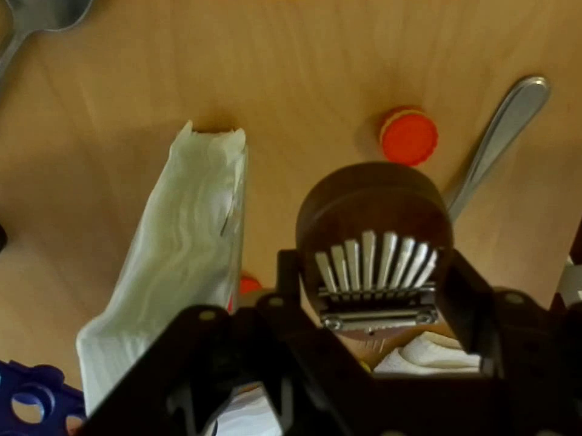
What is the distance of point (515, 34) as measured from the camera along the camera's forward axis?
0.792 feet

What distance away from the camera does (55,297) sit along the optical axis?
11.96 inches

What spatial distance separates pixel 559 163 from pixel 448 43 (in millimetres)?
116

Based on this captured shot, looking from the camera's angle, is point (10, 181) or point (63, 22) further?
point (10, 181)

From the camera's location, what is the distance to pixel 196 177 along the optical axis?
8.27 inches

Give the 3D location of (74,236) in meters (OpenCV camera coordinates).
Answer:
(-0.137, 0.012, 0.280)

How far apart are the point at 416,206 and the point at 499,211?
0.20 meters

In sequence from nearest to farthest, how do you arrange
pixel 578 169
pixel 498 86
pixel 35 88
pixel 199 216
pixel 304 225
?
pixel 304 225, pixel 199 216, pixel 35 88, pixel 498 86, pixel 578 169

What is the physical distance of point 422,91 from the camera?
9.95 inches

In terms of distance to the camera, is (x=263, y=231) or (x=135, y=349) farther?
(x=263, y=231)

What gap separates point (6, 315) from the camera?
1.010 ft

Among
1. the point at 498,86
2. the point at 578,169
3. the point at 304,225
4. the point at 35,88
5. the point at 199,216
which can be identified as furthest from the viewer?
the point at 578,169

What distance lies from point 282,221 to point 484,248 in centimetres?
14.8

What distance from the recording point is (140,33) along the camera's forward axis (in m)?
0.22

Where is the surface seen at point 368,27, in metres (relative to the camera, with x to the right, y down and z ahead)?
(0.040, -0.099, 0.232)

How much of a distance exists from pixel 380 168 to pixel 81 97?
0.579 feet

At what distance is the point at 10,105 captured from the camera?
0.23 m

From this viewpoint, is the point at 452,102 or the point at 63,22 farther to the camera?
the point at 452,102

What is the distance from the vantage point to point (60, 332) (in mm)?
321

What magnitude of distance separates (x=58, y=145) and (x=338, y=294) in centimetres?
19.0

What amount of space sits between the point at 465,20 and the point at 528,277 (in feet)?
0.66

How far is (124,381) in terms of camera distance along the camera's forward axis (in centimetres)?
9.2

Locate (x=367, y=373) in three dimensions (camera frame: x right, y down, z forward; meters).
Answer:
(0.015, 0.031, 0.089)
